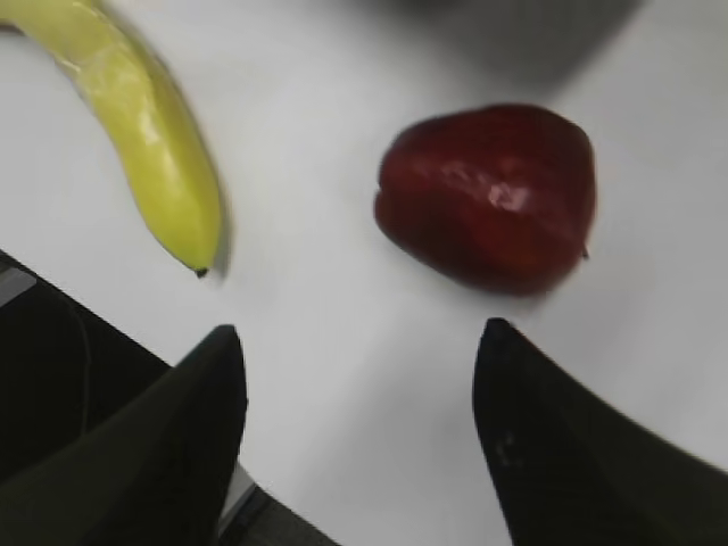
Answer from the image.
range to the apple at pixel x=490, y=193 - 19.0 cm
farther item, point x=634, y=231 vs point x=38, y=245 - point x=38, y=245
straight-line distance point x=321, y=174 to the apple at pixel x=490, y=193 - 10.4 cm
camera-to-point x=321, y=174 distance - 27.0 cm
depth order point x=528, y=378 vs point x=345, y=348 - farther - point x=345, y=348
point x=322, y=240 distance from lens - 27.1 cm
